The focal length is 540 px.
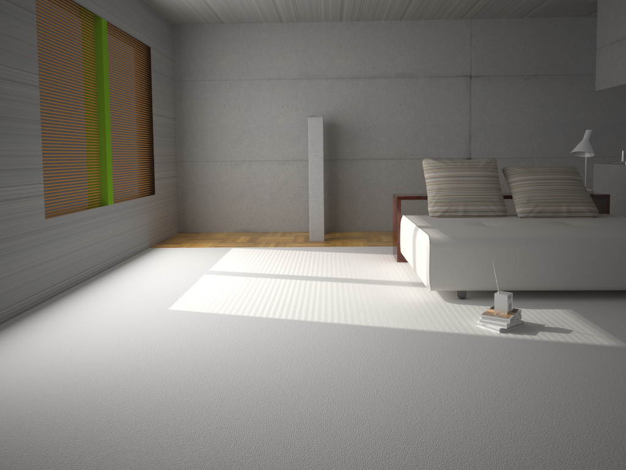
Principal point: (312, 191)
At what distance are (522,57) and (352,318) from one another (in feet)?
19.0

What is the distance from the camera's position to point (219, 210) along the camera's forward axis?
829cm

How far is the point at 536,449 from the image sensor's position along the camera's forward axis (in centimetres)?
213

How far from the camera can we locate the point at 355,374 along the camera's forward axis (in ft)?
9.44

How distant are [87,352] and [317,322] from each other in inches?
58.6

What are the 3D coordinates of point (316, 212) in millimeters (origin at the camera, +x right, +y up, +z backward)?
(45, -282, -7291)

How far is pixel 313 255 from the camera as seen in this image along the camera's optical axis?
630cm

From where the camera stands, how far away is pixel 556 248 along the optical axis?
13.8 feet

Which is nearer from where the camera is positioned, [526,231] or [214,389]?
[214,389]

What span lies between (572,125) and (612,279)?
4.46m

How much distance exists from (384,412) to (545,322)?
1.80 meters

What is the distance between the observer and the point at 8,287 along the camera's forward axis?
3.91 m

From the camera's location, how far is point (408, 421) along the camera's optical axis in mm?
2358

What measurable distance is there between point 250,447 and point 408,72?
674 cm

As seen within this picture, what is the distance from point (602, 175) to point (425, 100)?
2601 millimetres

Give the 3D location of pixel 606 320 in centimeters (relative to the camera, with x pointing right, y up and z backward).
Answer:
(203, -89, -375)

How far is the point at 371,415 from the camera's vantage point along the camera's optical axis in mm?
2417

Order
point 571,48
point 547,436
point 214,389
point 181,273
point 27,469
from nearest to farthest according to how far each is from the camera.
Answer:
point 27,469 < point 547,436 < point 214,389 < point 181,273 < point 571,48

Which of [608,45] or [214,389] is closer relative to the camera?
[214,389]

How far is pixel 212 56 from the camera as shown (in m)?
8.14

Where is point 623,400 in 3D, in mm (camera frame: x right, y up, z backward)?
(1460, -980, -2538)

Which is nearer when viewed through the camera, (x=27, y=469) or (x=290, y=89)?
(x=27, y=469)

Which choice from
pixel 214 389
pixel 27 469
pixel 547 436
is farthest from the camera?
pixel 214 389
